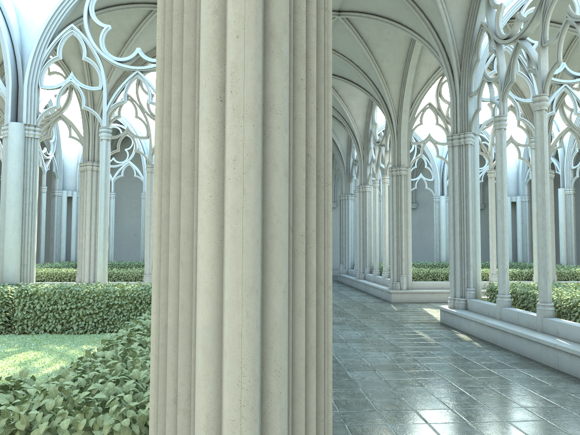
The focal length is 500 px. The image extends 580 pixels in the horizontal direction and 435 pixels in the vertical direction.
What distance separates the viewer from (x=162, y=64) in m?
1.97

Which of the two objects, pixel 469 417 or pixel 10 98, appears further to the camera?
pixel 10 98

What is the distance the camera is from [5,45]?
1003 cm

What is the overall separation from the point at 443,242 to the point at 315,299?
75.8 ft

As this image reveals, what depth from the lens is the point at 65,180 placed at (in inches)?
906

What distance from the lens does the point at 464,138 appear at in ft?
34.9

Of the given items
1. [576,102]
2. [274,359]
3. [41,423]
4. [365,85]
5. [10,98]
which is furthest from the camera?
[365,85]

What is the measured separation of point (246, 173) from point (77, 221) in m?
23.1

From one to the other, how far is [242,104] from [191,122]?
271 millimetres

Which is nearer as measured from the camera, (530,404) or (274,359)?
(274,359)

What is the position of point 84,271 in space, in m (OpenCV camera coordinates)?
(-5.85, 1.52, 14.31)

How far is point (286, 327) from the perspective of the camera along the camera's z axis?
5.93 feet

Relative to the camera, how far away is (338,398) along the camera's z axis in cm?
551

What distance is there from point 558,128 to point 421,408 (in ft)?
66.0

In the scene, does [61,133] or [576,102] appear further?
[61,133]

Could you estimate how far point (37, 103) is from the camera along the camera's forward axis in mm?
10166

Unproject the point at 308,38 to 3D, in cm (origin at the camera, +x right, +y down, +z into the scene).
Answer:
(7, -70, 196)

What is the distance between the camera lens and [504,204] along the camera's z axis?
357 inches

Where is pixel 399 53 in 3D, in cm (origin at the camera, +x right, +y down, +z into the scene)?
(312, -470, 1439)

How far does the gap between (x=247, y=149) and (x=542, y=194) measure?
24.2ft

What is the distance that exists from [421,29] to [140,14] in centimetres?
717

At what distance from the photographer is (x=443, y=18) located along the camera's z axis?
1033 cm

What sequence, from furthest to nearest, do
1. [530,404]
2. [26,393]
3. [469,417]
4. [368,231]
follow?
[368,231]
[530,404]
[469,417]
[26,393]
